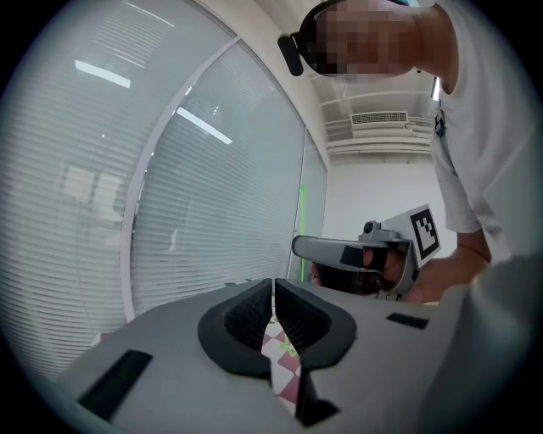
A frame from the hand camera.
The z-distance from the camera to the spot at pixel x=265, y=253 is 0.79m.
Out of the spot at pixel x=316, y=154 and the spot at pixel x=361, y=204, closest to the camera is the spot at pixel x=316, y=154.
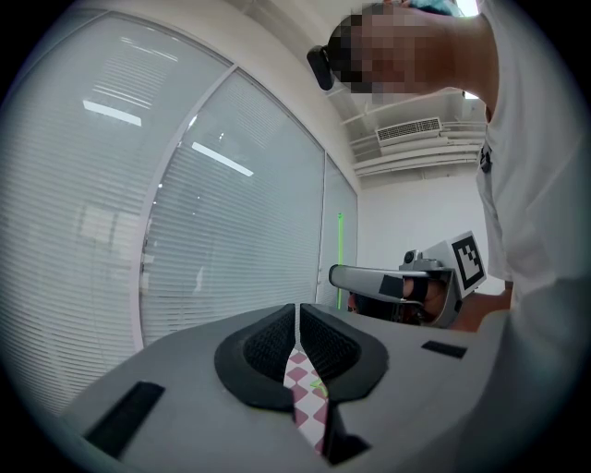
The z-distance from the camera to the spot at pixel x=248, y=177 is 0.64m.
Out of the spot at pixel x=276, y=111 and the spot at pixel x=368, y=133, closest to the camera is the spot at pixel x=276, y=111.
